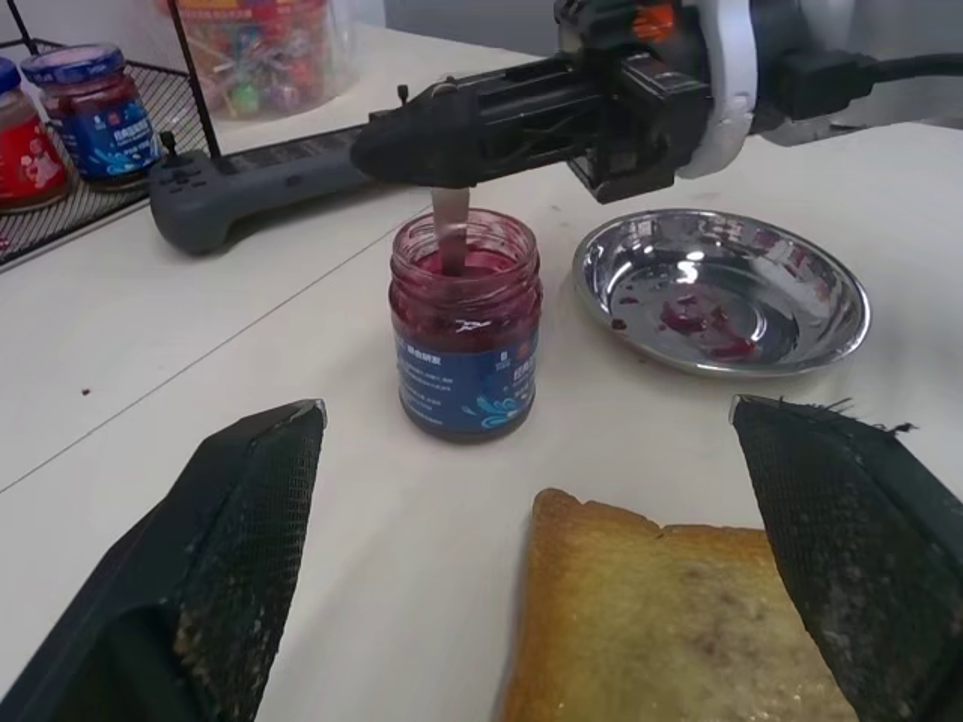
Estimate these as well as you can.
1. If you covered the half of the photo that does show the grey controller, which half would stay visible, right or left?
Right.
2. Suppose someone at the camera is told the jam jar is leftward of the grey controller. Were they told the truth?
No.
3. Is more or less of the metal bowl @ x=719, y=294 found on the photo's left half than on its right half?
Less.
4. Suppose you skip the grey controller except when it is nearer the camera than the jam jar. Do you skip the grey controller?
Yes.
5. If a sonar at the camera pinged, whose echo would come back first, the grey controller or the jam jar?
The jam jar.
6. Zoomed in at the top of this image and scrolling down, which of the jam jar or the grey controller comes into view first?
The grey controller.
